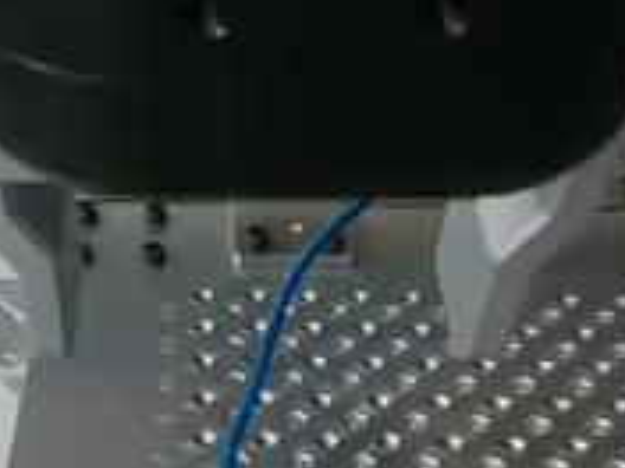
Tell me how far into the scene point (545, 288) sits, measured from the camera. 43.5 centimeters or so.
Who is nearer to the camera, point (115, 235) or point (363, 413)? Point (363, 413) is the nearer one.
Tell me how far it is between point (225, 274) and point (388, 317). Estimated: 6.6 centimeters.
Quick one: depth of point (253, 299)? The camera is 41.9 centimeters from point (253, 299).
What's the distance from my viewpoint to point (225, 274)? Close to 42.7 centimeters.
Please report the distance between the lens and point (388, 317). 41.6 centimeters or so.
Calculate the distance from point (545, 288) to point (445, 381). Somewhere around 7.5 centimeters.
